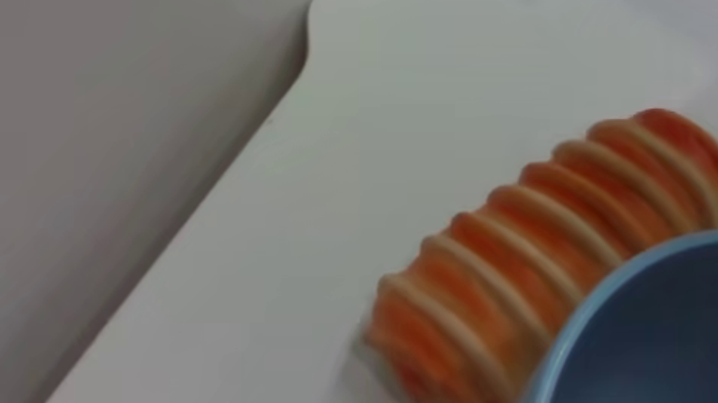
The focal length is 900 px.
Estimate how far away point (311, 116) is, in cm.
41.9
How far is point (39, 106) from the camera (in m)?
0.33
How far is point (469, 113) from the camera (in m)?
0.40
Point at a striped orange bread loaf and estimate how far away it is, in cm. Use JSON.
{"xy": [464, 323], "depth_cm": 29.2}
